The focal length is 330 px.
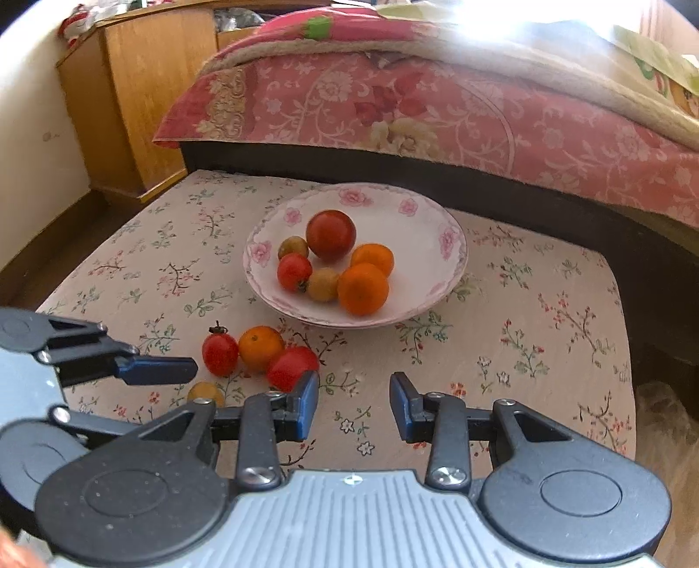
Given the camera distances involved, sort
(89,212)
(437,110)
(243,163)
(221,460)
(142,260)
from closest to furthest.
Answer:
(221,460)
(437,110)
(142,260)
(243,163)
(89,212)

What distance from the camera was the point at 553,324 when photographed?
22.4 cm

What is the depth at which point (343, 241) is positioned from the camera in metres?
0.256

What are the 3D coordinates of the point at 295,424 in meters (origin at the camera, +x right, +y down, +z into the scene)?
(-0.017, 0.037, 0.093)

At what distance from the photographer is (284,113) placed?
0.347 meters

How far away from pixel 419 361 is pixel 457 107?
0.808 ft

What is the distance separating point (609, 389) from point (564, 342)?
0.054 meters

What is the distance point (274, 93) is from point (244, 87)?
52mm

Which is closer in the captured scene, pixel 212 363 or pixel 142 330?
pixel 212 363

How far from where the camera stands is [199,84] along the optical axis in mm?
368

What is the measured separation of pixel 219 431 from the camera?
84mm

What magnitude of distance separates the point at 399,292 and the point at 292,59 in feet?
1.038

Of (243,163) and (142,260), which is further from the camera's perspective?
(243,163)

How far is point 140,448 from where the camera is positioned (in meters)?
0.056

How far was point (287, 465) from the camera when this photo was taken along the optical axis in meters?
0.171

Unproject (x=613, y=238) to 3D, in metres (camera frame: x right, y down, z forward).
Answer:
(0.277, -0.069, 0.258)

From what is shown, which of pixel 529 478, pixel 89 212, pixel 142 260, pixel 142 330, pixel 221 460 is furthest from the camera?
pixel 89 212

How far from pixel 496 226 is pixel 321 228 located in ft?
0.598

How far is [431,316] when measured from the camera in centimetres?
24.0

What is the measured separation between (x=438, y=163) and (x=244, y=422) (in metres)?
0.310

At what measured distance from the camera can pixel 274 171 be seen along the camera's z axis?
0.401m

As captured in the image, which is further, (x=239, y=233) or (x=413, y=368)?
(x=239, y=233)

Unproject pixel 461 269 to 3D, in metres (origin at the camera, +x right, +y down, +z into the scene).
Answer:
(0.077, -0.024, 0.222)
